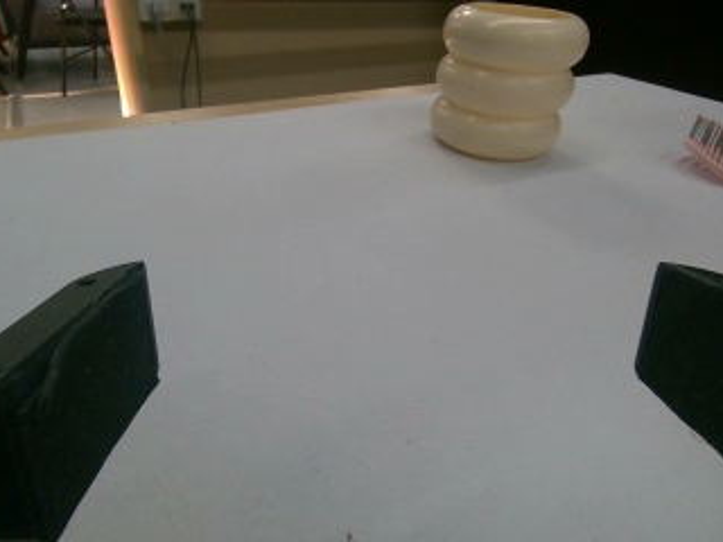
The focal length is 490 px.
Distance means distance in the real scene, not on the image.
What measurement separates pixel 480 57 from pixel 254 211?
19.2cm

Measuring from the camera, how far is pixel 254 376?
180 millimetres

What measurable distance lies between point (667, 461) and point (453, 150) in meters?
0.280

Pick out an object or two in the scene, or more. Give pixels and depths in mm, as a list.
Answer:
- cream ribbed cup (507, 77): 345 mm

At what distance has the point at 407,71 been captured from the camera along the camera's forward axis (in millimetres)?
1834

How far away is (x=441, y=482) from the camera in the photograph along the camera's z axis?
150mm

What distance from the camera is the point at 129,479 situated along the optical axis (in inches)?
5.55

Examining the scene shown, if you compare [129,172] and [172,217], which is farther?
[129,172]

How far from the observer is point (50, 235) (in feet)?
0.821

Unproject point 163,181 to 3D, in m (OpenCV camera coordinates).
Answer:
(-0.129, -0.058, 0.314)

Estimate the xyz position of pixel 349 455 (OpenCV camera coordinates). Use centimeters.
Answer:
(-0.4, 5.9, 15.5)

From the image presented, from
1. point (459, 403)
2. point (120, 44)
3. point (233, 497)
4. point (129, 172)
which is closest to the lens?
point (233, 497)

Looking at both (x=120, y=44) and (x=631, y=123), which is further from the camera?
(x=120, y=44)

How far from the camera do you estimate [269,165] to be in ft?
1.137

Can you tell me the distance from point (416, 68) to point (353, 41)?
11.67 inches

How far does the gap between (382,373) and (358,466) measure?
4.2 cm

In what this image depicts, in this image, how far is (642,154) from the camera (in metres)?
0.416

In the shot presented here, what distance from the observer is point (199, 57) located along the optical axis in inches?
57.08
